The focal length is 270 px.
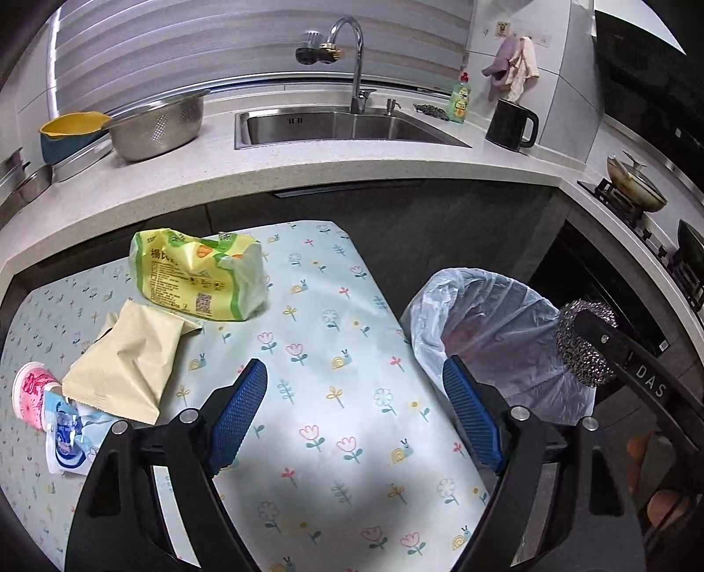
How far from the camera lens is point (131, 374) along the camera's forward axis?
0.472 feet

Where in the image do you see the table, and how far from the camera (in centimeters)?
(335, 423), 19.7 centimeters

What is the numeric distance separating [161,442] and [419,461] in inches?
7.33

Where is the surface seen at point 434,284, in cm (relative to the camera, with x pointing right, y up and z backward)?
(8.6, 0.1, -27.6)

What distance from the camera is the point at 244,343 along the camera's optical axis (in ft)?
0.781

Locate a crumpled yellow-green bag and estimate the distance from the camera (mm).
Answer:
(198,275), 221 mm

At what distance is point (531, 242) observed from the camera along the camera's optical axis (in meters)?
0.873

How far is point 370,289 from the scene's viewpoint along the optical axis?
301 mm

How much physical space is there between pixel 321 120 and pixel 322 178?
1.676 ft

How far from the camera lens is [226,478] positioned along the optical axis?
0.499 ft

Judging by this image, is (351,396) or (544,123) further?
(544,123)

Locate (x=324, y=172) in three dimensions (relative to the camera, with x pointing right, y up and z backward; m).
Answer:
(-0.046, 0.180, -0.404)

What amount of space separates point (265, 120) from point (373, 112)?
36.2cm

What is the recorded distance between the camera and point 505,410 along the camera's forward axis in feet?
0.240

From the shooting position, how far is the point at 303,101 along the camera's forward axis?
2.474ft

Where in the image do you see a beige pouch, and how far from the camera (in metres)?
(128,361), 0.148 metres

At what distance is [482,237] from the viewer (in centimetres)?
73.4

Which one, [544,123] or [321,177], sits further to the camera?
[544,123]

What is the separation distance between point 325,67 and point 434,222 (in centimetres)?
69.8

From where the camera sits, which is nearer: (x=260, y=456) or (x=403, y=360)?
(x=260, y=456)
